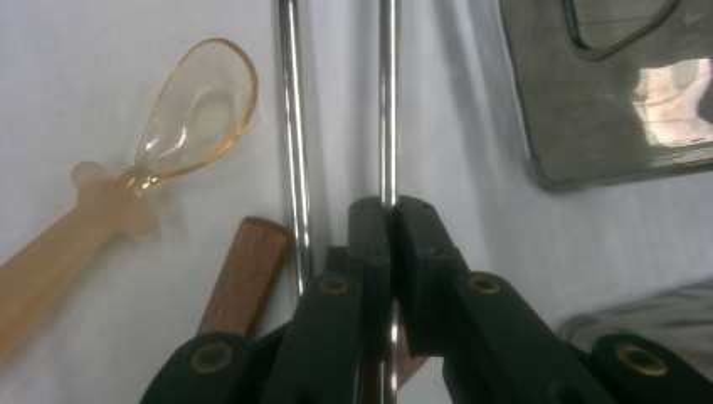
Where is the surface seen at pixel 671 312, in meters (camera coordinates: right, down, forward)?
(0.097, 0.033, 0.111)

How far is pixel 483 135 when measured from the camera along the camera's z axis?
0.129 metres

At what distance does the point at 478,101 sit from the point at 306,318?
102 millimetres

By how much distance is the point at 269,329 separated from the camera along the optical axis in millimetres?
105

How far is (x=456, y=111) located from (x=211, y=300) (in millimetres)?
100

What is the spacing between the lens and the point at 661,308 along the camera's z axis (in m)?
0.127

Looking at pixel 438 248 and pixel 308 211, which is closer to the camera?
pixel 438 248

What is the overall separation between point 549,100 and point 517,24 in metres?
0.030

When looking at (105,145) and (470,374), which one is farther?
(105,145)

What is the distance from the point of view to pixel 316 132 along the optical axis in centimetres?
11.9

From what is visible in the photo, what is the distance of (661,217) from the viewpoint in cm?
13.8

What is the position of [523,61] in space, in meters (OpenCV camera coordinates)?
(0.057, -0.048, 0.123)

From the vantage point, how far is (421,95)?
0.126m

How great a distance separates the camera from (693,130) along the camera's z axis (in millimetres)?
76

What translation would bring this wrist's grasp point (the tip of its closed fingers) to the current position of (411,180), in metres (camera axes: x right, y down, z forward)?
(0.010, -0.016, 0.011)

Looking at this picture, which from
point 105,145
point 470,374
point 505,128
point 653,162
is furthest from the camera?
point 505,128

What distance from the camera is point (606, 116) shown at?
9.5cm

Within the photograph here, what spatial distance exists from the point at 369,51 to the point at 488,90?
1.77 inches

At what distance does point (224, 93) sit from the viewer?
0.116 meters

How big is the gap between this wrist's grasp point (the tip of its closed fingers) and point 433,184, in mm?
26

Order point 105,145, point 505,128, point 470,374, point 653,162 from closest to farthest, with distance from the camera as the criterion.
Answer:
point 470,374, point 653,162, point 105,145, point 505,128

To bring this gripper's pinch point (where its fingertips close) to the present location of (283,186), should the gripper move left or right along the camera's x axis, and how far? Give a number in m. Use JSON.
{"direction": "left", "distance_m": 0.032}

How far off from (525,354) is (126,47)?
13.3 centimetres

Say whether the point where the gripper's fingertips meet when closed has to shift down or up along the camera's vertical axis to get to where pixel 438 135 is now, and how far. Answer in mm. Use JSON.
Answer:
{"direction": "up", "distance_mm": 32}

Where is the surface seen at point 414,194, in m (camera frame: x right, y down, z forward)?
(0.020, -0.003, 0.122)

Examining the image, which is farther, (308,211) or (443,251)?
(308,211)
